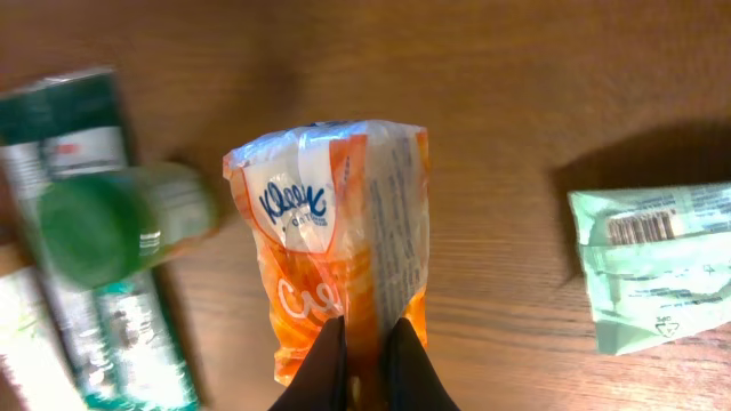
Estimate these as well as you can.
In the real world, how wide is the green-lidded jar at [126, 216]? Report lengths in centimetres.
Best guess: 6.0 centimetres.
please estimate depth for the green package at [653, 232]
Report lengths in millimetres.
It's 175 millimetres away.
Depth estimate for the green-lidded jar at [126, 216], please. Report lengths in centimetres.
Roughly 20.5 centimetres.
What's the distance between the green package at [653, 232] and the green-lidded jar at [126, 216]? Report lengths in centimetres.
It's about 27.3 centimetres.
